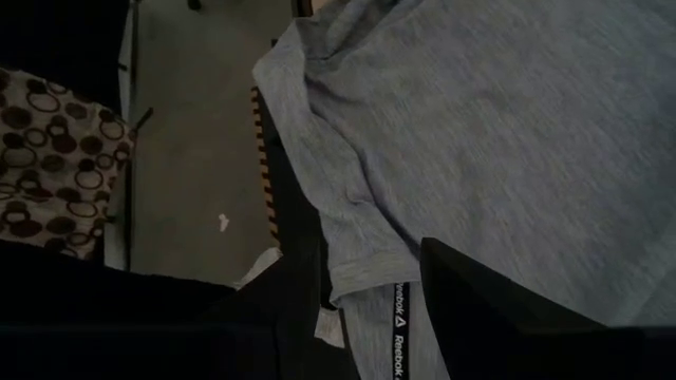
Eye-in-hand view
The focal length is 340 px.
Q: What forward distance along the gripper's pointing direction separates the fingertips from the dark charcoal-grey garment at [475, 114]?
A: ~11.5 cm
Q: What direction, left or right, puts the gripper in line with the dark charcoal-grey garment?
A: right
